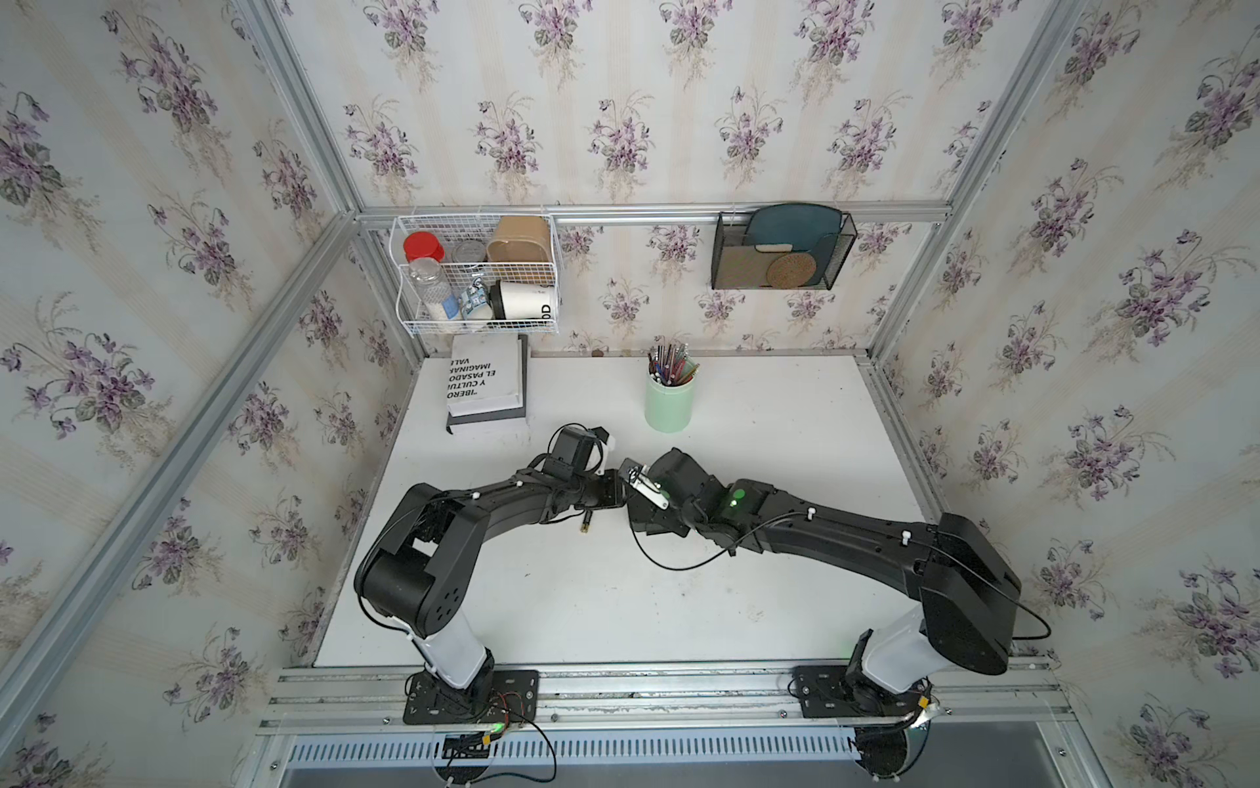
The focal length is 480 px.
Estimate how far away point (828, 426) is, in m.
1.09
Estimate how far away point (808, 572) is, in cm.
87.9
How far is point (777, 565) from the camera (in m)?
0.90
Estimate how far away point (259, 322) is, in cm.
72.9
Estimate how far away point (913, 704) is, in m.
0.74
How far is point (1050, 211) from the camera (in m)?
0.78
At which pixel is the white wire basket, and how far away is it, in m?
(476, 274), 0.954 m
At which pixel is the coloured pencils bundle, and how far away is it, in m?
(669, 365), 1.016 m
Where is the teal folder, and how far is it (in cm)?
(810, 229), 96.0 cm
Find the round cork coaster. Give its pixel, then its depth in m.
(791, 270), 0.992 m
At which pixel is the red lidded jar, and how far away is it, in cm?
(417, 243), 93.9 cm
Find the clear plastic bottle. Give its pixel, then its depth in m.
(430, 283), 0.874 m
